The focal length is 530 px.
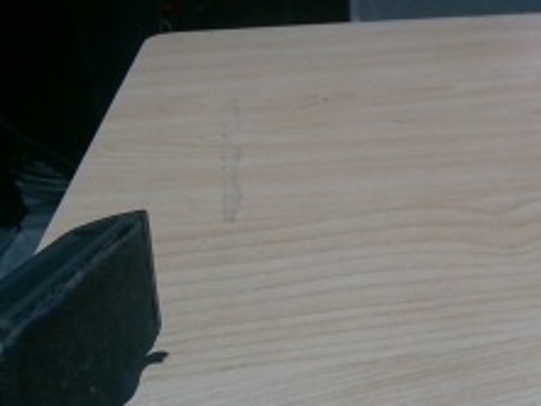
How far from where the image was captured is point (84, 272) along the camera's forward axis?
0.240ft

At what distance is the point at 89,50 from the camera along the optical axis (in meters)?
1.147

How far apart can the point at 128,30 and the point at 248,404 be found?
43.97 inches

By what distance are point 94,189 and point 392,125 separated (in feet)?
0.558

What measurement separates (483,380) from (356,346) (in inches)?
1.66

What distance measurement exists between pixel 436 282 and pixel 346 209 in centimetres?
6.3

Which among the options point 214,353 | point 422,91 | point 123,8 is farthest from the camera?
point 123,8

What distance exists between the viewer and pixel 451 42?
0.464m

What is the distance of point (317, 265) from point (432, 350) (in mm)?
61

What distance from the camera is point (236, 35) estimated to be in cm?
52.8

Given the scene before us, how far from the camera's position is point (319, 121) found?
1.099ft

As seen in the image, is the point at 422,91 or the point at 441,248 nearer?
the point at 441,248

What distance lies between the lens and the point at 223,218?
9.75 inches

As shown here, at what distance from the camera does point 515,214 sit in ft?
0.746

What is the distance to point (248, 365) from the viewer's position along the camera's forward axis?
6.78 inches

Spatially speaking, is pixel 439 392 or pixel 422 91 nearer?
pixel 439 392

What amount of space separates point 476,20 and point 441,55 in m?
0.130

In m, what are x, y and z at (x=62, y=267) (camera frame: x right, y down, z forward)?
(-0.026, 0.008, 0.073)

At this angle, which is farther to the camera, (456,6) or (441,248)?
(456,6)

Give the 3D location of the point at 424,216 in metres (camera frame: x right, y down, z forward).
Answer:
(0.070, 0.006, 0.234)

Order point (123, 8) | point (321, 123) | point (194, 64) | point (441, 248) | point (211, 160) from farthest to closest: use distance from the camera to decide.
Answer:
point (123, 8), point (194, 64), point (321, 123), point (211, 160), point (441, 248)

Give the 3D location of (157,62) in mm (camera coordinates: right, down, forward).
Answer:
(-91, -117, 468)

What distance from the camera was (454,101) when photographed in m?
0.345
